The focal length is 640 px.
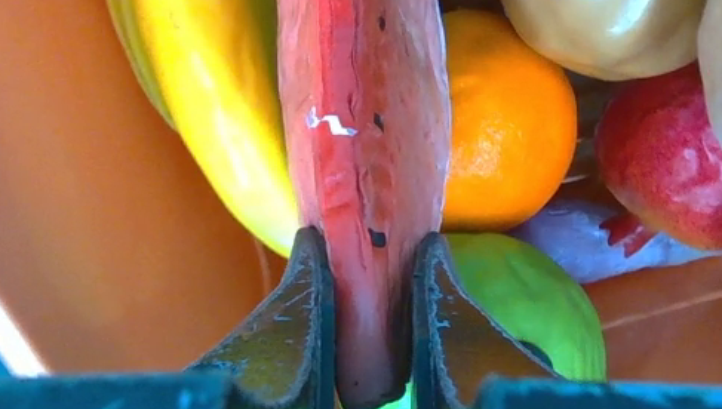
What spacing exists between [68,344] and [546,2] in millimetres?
133

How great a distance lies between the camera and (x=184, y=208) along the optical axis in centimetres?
19.2

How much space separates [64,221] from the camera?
14.8cm

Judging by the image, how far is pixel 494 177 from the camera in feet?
0.600

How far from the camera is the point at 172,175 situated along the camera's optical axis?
19.1cm

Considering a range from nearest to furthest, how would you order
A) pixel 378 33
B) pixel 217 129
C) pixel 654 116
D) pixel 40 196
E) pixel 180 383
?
pixel 180 383, pixel 378 33, pixel 40 196, pixel 217 129, pixel 654 116

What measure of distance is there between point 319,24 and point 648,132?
0.127 meters

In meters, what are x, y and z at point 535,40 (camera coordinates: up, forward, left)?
(0.044, 0.167, -0.047)

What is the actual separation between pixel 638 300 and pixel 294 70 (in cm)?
18.5

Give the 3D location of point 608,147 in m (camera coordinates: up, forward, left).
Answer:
(0.019, 0.207, -0.082)

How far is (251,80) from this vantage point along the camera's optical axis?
0.546 ft

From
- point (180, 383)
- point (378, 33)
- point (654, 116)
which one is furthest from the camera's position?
point (654, 116)

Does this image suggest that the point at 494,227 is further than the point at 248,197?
Yes

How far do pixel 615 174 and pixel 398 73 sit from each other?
11.7cm

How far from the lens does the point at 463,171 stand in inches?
7.13

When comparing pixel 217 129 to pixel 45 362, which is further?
pixel 217 129

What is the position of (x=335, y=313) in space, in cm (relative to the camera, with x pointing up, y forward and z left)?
(-1.6, 9.6, 0.4)

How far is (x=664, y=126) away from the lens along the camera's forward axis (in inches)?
7.33

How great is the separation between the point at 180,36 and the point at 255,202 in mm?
46

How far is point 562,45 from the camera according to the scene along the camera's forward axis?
161mm

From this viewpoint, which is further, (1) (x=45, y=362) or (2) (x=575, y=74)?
(2) (x=575, y=74)

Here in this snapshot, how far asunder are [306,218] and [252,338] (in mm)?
35

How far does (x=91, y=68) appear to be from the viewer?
6.63 inches
